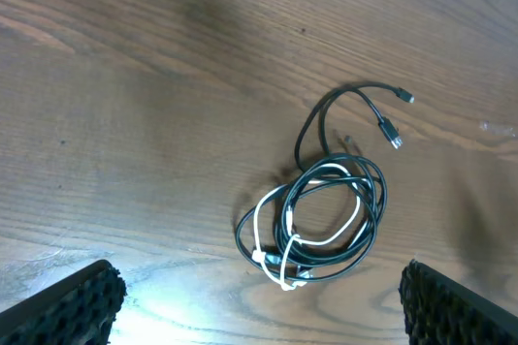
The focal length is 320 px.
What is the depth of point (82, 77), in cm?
29.6
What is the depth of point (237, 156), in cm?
34.4
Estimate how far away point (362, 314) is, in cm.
39.1
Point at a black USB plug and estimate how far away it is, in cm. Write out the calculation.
Position in the image: (389, 131)
Edges: (381, 121), (400, 144)
Size in pixels = √((400 − 381)² + (144 − 121)²) = 30 px
Real size ≈ 4.1 cm
Depth = focal length × real size / size in pixels = 320 × 4.1 / 30 = 43.7 cm
